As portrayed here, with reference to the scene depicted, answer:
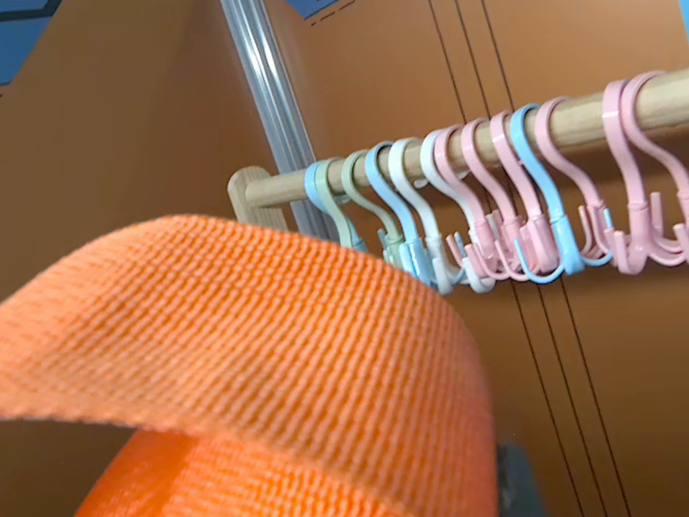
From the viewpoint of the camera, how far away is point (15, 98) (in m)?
0.716

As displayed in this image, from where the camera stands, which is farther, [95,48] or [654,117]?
[95,48]

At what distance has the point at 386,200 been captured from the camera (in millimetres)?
469

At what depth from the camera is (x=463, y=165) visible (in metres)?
0.379

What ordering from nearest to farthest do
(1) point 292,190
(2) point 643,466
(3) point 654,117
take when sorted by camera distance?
(3) point 654,117, (1) point 292,190, (2) point 643,466

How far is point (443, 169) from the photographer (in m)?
0.383

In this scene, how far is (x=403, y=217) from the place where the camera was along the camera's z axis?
1.547 ft

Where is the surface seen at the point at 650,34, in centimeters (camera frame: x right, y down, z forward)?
(27.6, -18.9, 43.1)

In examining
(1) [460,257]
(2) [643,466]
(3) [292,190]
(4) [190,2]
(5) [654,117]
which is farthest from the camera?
(4) [190,2]

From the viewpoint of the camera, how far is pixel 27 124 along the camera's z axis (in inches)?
28.44

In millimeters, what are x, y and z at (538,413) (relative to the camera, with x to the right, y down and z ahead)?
(259, 190, 726)

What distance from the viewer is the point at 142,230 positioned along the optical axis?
0.309ft

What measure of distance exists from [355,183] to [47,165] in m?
0.421

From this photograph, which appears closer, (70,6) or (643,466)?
(643,466)

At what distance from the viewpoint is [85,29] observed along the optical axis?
29.65 inches

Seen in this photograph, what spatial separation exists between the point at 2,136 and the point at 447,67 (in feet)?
1.620

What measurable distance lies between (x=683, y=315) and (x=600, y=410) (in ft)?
0.583

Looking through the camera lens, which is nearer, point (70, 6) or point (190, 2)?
point (70, 6)

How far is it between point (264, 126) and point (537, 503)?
84.7 cm

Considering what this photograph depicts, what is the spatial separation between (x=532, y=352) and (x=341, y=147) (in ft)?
1.266

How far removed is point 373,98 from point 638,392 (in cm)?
47.7

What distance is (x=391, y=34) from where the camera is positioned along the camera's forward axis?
26.54 inches

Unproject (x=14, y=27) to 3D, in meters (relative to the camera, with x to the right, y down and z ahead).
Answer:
(-0.360, -0.252, 0.713)
